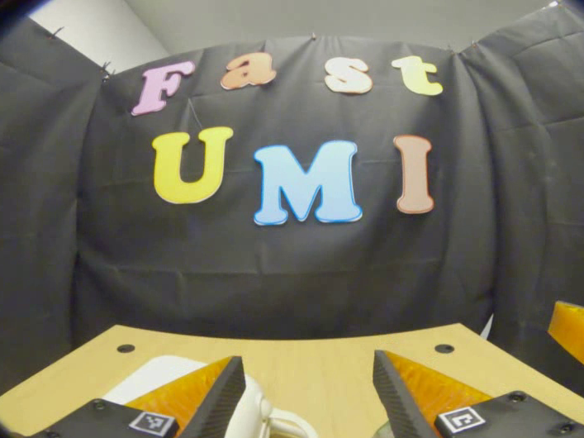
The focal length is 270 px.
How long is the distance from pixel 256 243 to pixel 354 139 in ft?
2.028

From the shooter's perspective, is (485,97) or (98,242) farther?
(98,242)

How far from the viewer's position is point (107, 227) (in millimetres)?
1115

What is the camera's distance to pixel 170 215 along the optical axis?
1.077 metres

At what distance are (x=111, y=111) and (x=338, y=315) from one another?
1.672 meters

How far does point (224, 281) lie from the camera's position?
104.7cm

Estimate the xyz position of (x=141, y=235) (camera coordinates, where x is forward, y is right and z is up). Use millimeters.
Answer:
(1092, -704, -78)

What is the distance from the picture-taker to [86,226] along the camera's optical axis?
1.134m

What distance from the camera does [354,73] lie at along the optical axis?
1.010m

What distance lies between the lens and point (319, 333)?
99.5 centimetres

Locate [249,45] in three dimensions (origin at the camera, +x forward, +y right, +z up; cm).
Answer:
(106.5, -23.0, 101.3)

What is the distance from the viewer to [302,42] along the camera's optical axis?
1037mm

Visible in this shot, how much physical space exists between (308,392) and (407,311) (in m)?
0.687

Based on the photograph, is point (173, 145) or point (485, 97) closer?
point (485, 97)

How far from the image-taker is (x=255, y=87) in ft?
3.453

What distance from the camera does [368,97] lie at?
1001 millimetres

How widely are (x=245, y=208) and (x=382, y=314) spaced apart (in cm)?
74.3

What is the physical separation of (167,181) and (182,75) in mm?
652

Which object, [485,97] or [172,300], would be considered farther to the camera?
[172,300]

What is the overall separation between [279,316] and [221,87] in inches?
46.56

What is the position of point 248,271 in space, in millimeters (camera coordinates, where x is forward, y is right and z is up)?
(1038, -179, -238)
